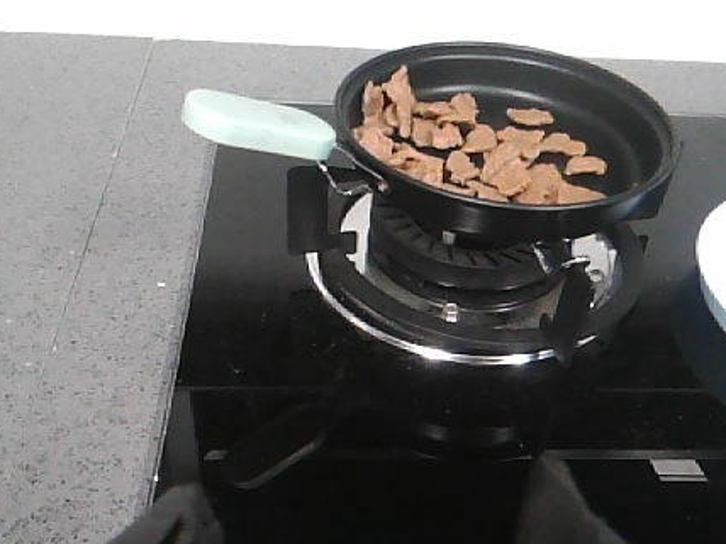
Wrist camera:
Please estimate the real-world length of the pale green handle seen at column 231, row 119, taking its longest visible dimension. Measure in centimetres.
It's about 6.2 cm long.
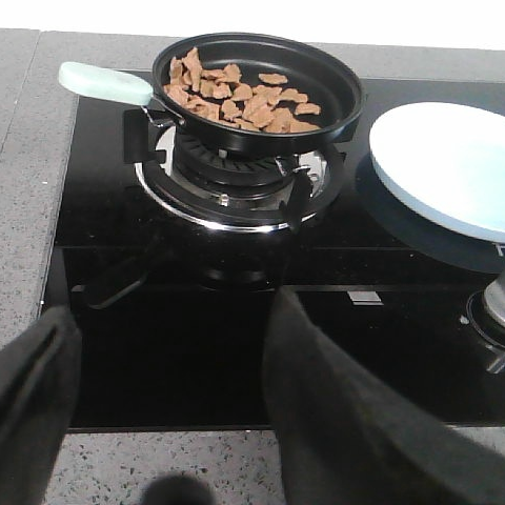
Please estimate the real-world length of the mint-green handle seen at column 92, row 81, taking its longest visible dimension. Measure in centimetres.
It's about 6.3 cm long.
